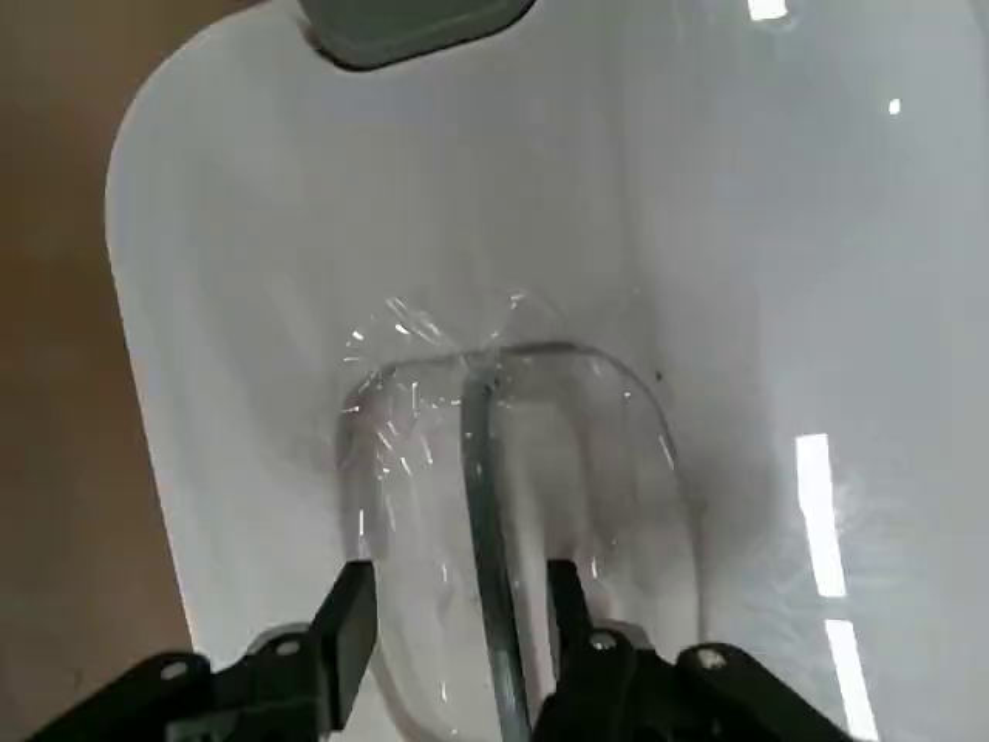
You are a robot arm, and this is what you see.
Tell me whether the white lid at (265, 342) is left or right of the end effector. left
What distance along the pointing axis separates the jaws from the white lid at (265, 342) (millimetres)? about 47 millimeters
For alignment with the loop handle at (492, 558), what lateral step should the arm take (millimetres)? 7 millimeters to the right
If the hand keeps moving straight where it points, how far until the fingertips are level with the loop handle at (492, 558) (millimetres)? about 21 millimeters
Find how much the white lid at (265, 342) is above or below the end effector axis, per the wrist camera. Use millimetres. 60 millimeters up
